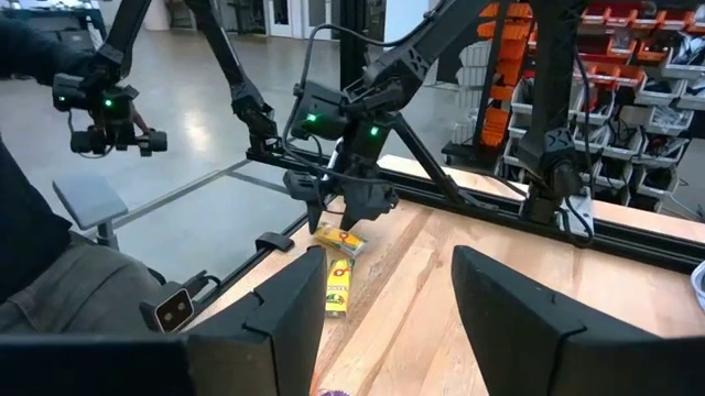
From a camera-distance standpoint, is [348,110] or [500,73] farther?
[500,73]

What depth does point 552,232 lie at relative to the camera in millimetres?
593

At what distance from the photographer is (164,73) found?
519.8 cm

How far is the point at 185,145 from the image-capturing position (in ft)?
10.164

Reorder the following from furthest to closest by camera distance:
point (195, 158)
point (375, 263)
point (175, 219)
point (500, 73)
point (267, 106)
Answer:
point (195, 158) > point (500, 73) > point (175, 219) > point (267, 106) > point (375, 263)

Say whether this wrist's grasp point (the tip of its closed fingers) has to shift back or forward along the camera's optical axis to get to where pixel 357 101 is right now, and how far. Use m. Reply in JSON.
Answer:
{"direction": "forward", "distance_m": 0.349}

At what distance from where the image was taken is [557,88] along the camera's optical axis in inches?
19.41

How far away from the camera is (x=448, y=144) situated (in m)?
2.960

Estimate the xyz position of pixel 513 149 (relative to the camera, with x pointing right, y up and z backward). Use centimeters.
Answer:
(98.4, 31.1, -218.3)

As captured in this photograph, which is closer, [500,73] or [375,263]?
[375,263]

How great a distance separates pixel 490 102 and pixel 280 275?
287.1 cm

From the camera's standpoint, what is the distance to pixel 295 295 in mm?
72

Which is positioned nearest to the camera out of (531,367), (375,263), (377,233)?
(531,367)

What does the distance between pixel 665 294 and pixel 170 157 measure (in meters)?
3.114

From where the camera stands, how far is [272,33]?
19.055 ft

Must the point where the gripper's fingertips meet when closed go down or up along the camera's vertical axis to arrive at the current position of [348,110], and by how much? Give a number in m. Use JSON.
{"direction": "up", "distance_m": 0.134}

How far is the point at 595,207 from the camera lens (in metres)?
0.677

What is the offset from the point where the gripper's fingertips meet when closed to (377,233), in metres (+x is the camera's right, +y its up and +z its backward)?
(0.030, -0.039, -0.496)

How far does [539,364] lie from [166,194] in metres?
2.647

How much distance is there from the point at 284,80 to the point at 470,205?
3.961 metres

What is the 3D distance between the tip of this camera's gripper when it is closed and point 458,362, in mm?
346

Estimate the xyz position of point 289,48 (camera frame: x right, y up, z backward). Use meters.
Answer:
(-0.976, 2.294, -5.410)

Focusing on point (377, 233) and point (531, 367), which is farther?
point (377, 233)

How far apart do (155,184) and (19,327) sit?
6.988ft

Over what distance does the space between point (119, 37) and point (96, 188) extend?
48.3 cm

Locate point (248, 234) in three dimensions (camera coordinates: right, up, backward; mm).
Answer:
(-589, -197, -2005)

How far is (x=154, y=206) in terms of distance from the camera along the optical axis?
2.230 meters
